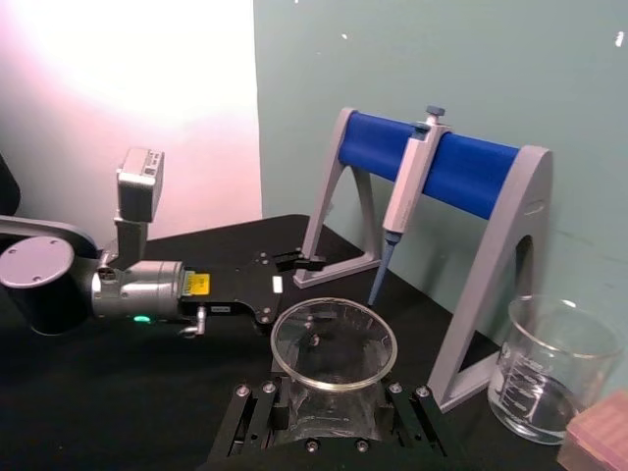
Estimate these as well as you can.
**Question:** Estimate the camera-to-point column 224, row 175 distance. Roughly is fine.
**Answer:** 107 cm

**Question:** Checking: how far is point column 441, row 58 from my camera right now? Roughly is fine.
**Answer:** 50 cm

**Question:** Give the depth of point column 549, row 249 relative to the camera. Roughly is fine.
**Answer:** 42 cm

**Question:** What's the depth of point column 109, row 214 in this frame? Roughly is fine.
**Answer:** 97 cm

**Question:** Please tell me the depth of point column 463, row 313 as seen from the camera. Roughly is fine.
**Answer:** 37 cm

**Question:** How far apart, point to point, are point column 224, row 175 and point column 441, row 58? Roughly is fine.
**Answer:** 71 cm

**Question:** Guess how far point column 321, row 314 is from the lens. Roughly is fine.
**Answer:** 17 cm

